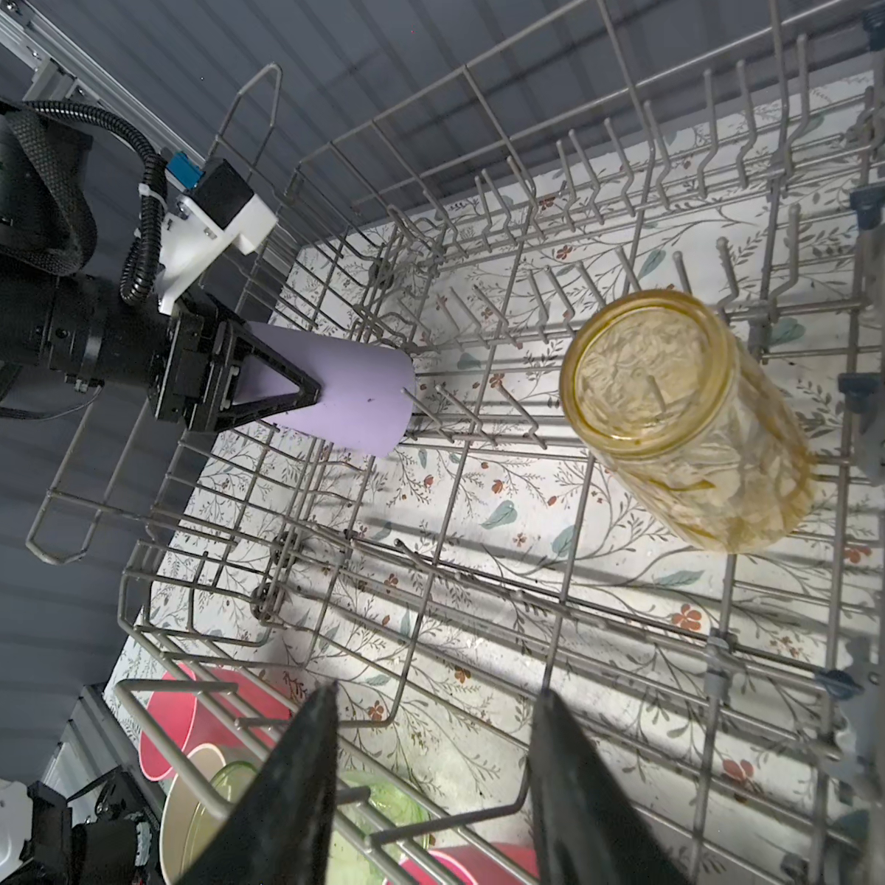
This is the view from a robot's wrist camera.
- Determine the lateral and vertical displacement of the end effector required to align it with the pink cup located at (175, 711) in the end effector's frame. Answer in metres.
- Move the gripper 0.231 metres to the left and 0.308 metres down.
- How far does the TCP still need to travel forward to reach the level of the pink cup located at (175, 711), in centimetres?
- Something like 22.3 centimetres.
